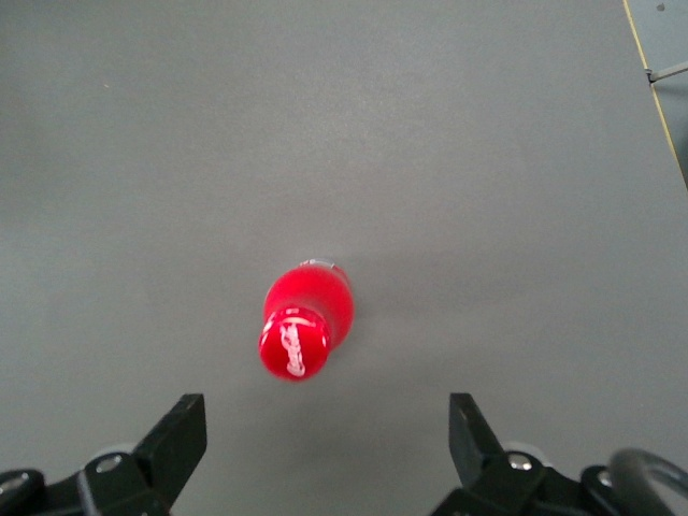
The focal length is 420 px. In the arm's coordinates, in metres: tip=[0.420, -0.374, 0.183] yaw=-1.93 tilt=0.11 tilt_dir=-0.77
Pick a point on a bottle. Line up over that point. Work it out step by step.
Bottle: at (309, 303)
Going straight down, the gripper lands at: (328, 316)
Gap right in the image ~ -0.006 m
Gap up in the image ~ 0.032 m
Image right, in the arm's axes = (cos(yaw), sin(yaw)) = (cos(-1.93), sin(-1.93)) = (-0.352, -0.936)
Image up, in the arm's axes = (-sin(yaw), cos(yaw)) = (0.936, -0.352)
Move = gap right * image right + gap up * image up = -0.006 * (-0.352, -0.936) + 0.032 * (0.936, -0.352) = (0.032, -0.006) m
New position = tip + move = (0.420, -0.374) + (0.032, -0.006) = (0.452, -0.380) m
Distance to move = sqrt(0.032**2 + (-0.006)**2) = 0.033 m
Lined up to begin with (within 0.02 m)? 0.033 >= 0.02, so no
